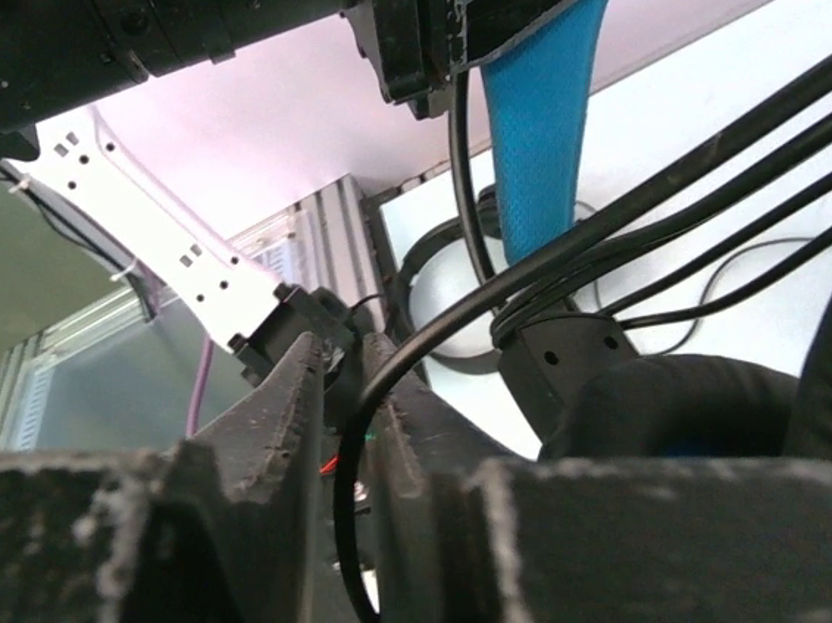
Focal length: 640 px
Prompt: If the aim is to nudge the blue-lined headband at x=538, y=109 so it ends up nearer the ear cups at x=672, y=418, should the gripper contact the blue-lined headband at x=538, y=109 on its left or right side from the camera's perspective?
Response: Left

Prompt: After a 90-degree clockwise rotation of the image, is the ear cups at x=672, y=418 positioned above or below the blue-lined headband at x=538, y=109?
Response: Below

